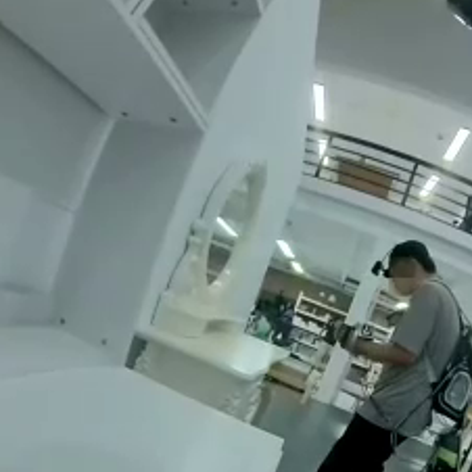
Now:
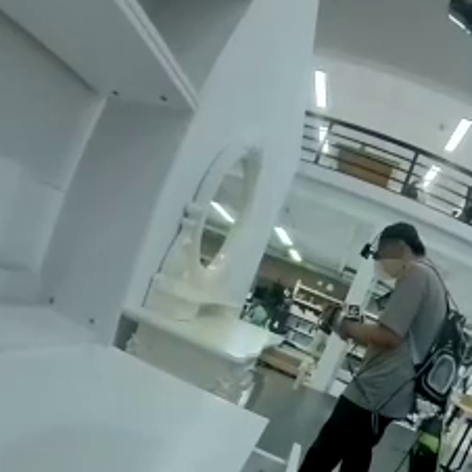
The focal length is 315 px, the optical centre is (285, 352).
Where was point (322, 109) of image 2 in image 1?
[322, 122]
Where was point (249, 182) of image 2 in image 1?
[254, 198]
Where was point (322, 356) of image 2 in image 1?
[327, 367]
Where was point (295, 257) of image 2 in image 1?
[297, 270]
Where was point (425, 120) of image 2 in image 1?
[424, 130]
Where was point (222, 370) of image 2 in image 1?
[231, 387]
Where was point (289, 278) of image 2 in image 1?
[291, 290]
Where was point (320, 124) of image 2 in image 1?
[320, 137]
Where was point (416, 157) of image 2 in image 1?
[416, 168]
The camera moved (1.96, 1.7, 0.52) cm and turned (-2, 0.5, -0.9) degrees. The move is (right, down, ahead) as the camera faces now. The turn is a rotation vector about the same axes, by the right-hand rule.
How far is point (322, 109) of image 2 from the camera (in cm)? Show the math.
Match in image 1: (322, 122)
Lens distortion: too large to triangulate
Depth: about 469.7 cm
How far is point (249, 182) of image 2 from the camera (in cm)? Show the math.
Match in image 1: (254, 198)
Lens distortion: too large to triangulate
Depth: about 159.0 cm
